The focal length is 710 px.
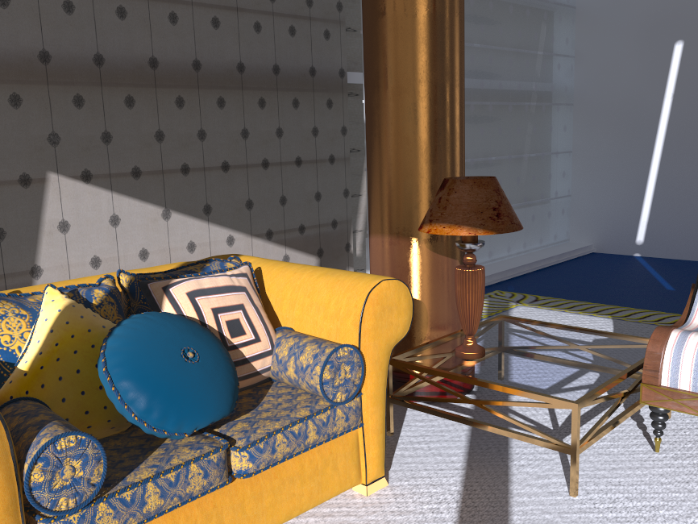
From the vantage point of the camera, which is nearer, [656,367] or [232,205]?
[656,367]

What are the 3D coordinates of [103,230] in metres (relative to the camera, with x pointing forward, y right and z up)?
(4.13, -1.42, 0.18)

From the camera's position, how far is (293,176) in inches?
204

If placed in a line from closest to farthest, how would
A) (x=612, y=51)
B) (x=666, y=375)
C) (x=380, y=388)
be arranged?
(x=380, y=388)
(x=666, y=375)
(x=612, y=51)

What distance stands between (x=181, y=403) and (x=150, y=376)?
0.12 m

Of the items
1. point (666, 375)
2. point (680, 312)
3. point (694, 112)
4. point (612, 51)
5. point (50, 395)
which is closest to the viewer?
point (50, 395)

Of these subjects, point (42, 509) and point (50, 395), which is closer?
point (42, 509)

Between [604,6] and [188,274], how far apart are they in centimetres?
643

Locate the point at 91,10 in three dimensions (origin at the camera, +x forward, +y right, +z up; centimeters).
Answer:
(396, -142, 138)

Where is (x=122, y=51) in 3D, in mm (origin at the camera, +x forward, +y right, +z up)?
(4119, -1297, 1208)

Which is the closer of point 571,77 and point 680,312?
point 680,312

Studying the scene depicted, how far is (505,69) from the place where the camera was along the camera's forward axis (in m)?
6.81

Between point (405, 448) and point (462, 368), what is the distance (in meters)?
8.17

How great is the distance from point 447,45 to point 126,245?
2181mm

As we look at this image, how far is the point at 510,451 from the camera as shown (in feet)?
9.95

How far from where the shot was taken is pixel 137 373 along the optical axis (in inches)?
81.7

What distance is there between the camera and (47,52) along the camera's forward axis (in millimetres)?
3805

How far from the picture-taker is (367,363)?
2.60 m

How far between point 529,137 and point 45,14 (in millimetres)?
4864

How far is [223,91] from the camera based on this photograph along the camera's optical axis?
4.66 m

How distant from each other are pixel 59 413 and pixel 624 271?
588 cm

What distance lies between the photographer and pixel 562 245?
7.92 metres

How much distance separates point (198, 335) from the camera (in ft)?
7.55
